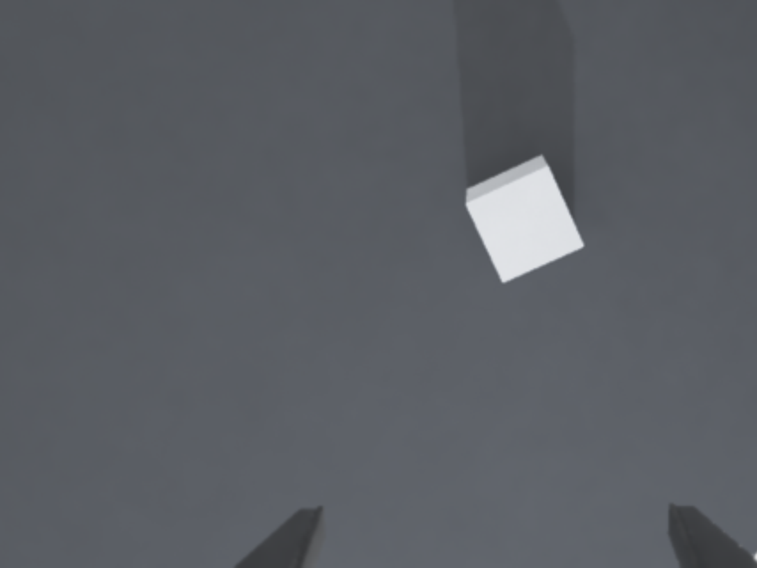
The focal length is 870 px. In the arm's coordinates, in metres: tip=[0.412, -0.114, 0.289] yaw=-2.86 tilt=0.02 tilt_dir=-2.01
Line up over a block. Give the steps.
Block: pixel (522, 219)
Where the gripper would land: (487, 247)
Gap right in the picture ≈ 0.013 m
Gap up in the picture ≈ 0.011 m
Picture right, in the arm's axes = (cos(yaw), sin(yaw)) = (cos(-2.86), sin(-2.86)) = (-0.961, -0.278)
Picture up, in the arm's axes = (-sin(yaw), cos(yaw)) = (0.278, -0.961)
Move = gap right * picture right + gap up * picture up = 0.013 * (-0.961, -0.278) + 0.011 * (0.278, -0.961) = (-0.009, -0.014) m
New position = tip + move = (0.412, -0.114) + (-0.009, -0.014) = (0.403, -0.128) m
Length of the move = sqrt((-0.009)^2 + (-0.014)^2) = 0.017 m
Lined up already (within 0.02 m)? 0.017 < 0.02, so yes
